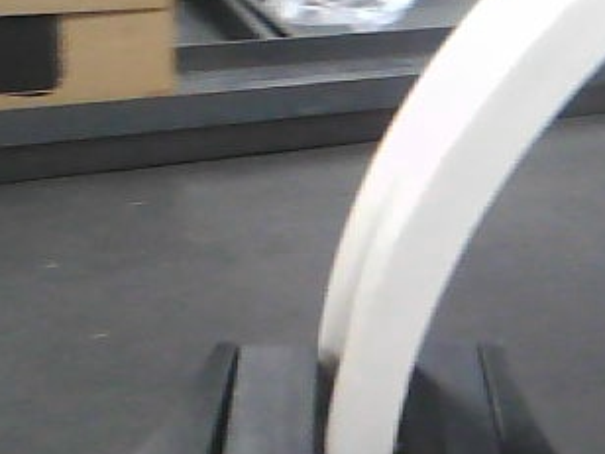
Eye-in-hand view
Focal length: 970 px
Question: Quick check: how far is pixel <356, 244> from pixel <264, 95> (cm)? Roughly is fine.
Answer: 91

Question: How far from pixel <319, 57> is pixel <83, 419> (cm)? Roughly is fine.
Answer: 68

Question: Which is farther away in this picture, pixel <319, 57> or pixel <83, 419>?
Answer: pixel <319, 57>

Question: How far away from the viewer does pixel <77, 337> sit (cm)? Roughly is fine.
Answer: 73

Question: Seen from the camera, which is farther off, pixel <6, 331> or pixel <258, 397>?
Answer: pixel <6, 331>

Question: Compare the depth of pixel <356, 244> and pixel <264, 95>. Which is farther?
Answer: pixel <264, 95>

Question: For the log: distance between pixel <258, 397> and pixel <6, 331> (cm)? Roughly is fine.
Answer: 67

